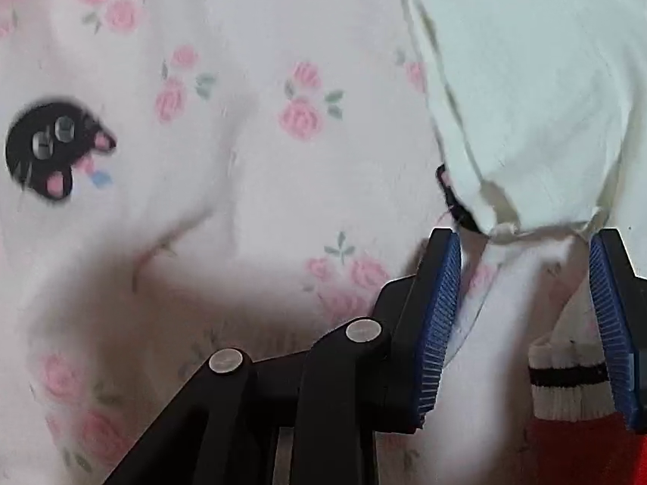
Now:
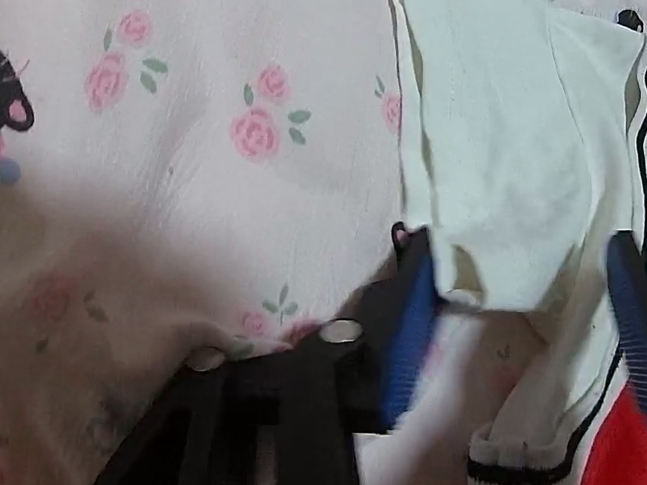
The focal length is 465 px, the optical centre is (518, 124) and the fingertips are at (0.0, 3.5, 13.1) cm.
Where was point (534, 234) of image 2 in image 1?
[568, 157]
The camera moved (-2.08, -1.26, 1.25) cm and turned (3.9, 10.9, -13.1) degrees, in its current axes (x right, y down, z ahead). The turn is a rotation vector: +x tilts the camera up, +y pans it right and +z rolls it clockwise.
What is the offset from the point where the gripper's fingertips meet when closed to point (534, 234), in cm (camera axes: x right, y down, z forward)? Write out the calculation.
In image 1: (568, 157)
Lens distortion: small
With the camera's turn undone = (568, 157) rotated by (-3.9, -10.9, 13.1) degrees = (468, 189)
Parallax in x = 468 − 534 = -66 px
Pixels from centre = 468 − 518 = -50 px
Depth = (focal length × move right − pixels from centre × move ahead) / parallax = (465 × (-2.08) − (-50) × 1.25) / (-66) = (-967.2 − (-62.5)) / (-66) = -904.7 / (-66) = 13.7 cm
Right of the camera = (x − centre x) × depth / focal length = (534 − 518) × 13.7 / 465 = 0.5 cm
Down from the camera = (y − centre y) × depth / focal length = (234 − 124) × 13.7 / 465 = 3.2 cm
Offset = (right, down, depth) − fingertips = (0.5, 3.2, 13.7) − (0.0, 3.5, 13.1) = (0.5, -0.3, 0.6) cm
Would the fingertips close on that exact spot? maybe
